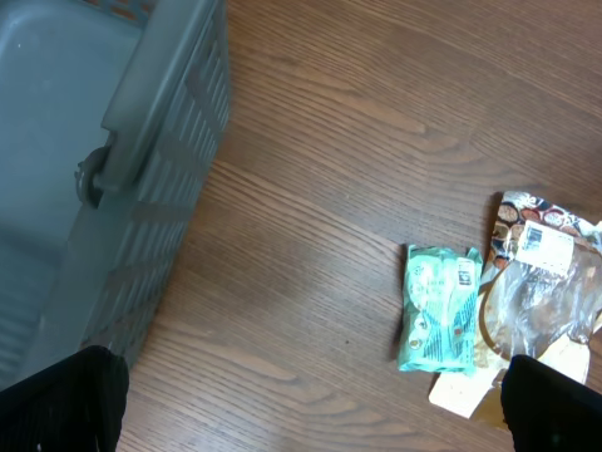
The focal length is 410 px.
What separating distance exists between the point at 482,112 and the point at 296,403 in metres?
0.35

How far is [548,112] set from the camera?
416 millimetres

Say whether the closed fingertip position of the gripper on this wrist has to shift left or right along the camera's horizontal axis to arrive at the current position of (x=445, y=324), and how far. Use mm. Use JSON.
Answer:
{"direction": "right", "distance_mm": 137}

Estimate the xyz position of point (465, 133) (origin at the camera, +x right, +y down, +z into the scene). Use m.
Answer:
(0.169, -0.094, 0.414)

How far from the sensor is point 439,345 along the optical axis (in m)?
0.38

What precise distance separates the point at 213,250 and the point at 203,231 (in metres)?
0.02

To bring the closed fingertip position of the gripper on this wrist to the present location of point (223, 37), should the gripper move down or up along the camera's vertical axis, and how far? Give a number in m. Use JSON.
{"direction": "up", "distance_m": 0.158}

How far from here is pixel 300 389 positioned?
0.41 meters

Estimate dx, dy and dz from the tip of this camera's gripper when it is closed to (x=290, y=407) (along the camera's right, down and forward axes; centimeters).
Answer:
(-1.2, 14.7, 31.0)

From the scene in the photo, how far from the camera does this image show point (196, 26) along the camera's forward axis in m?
0.14

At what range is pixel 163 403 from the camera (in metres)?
0.40

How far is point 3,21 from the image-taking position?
380 mm

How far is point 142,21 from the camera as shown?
38.8 centimetres

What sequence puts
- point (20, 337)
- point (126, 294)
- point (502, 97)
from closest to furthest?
point (126, 294) → point (20, 337) → point (502, 97)

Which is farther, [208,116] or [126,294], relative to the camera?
[208,116]

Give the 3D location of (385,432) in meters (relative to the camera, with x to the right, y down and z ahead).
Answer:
(0.085, 0.208, 0.406)

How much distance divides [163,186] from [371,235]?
0.23 metres

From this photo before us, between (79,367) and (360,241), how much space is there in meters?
0.34

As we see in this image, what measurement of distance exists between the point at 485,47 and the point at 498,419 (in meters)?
0.38

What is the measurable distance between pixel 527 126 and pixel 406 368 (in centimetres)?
27.5

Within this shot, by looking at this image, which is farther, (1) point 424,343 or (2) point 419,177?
(2) point 419,177

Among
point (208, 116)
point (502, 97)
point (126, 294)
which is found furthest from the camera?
point (502, 97)

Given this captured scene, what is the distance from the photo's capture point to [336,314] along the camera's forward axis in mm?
407

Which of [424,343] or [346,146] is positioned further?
[346,146]

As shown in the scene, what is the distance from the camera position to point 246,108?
41.0 centimetres

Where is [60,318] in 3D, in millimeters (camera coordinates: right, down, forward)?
(-98, 38, 166)

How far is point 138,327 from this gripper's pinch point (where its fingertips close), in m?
0.28
